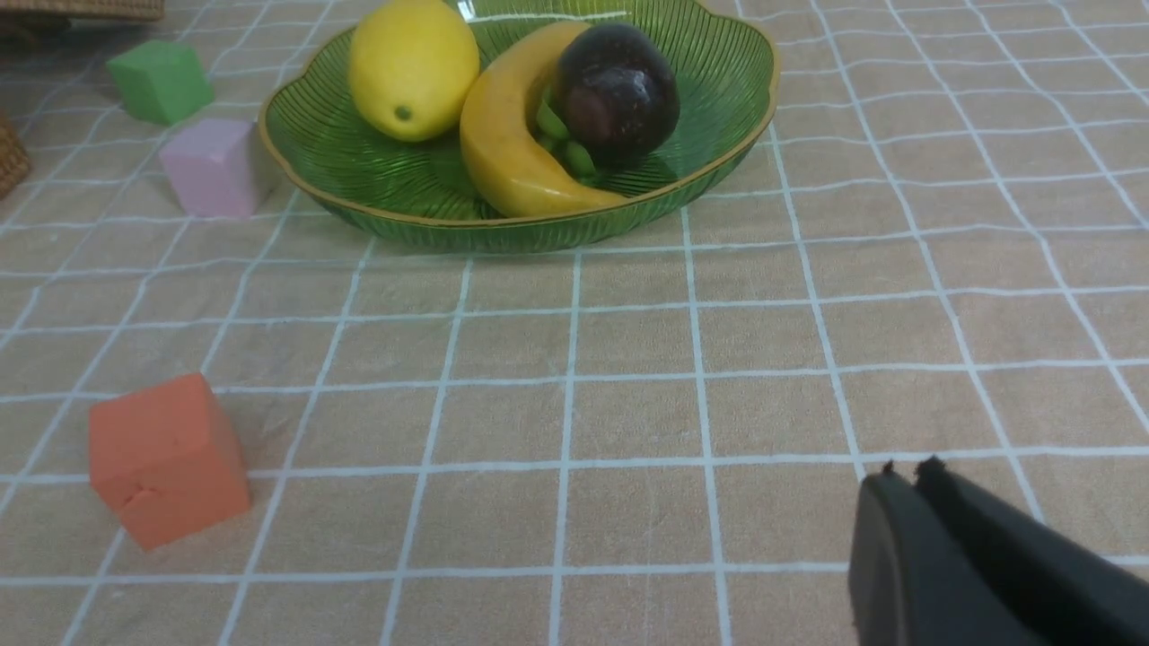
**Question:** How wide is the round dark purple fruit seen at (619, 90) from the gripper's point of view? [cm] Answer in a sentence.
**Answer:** Side to side, the width of the round dark purple fruit seen at (619, 90) is about 5.3 cm.

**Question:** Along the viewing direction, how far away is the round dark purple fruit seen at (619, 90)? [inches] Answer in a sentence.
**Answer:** Relative to the camera, the round dark purple fruit seen at (619, 90) sits at a depth of 13.8 in.

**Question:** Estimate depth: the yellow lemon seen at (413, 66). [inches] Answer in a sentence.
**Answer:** The yellow lemon seen at (413, 66) sits 15.1 in from the camera.

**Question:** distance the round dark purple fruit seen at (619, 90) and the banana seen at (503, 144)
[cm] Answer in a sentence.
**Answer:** The banana seen at (503, 144) lies at a distance from the round dark purple fruit seen at (619, 90) of about 5.6 cm.

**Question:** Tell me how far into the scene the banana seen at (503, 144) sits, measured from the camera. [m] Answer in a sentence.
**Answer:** The banana seen at (503, 144) is at a depth of 0.355 m.

